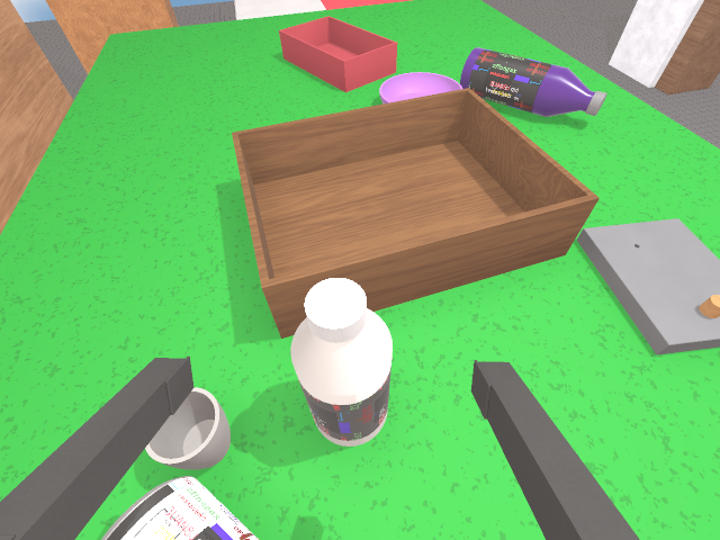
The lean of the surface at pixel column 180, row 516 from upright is 53 deg.
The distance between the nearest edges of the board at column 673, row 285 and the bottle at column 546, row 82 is 20.3 centimeters.
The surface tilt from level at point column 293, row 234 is 0 deg.
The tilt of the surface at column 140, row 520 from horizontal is 13 deg.
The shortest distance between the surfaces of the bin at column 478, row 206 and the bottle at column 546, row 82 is 11.0 centimeters.
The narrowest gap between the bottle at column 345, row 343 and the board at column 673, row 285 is 22.8 centimeters.
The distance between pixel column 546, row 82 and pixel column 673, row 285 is 33.0 centimeters.
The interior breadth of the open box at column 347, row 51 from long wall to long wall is 11.0 centimeters.
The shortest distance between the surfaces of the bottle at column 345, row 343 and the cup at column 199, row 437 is 5.5 centimeters.
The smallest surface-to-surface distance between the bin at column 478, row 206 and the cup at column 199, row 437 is 7.3 centimeters.
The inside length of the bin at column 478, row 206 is 28.4 centimeters.
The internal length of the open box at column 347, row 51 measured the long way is 19.4 centimeters.
